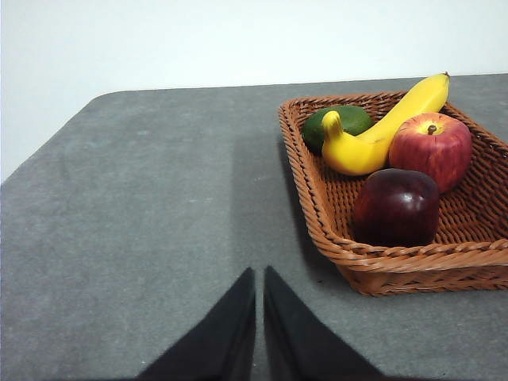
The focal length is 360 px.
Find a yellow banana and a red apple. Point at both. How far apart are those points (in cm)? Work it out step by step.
Yellow banana: at (382, 131), depth: about 37.0 cm
Red apple: at (431, 148), depth: about 30.9 cm
Gap in the image plane: about 3.3 cm
Depth gap = 37.0 - 30.9 = 6.1 cm
Distance = sqrt(gap in the image plane^2 + depth gap^2) = sqrt(3.3^2 + 6.1^2) = 6.9 cm
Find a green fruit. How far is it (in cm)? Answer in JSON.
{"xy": [355, 119], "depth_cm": 40.0}
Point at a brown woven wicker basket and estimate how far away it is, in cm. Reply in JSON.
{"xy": [334, 237], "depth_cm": 22.0}
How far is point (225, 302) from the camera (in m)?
0.10
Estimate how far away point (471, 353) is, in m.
0.22
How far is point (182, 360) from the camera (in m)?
0.07
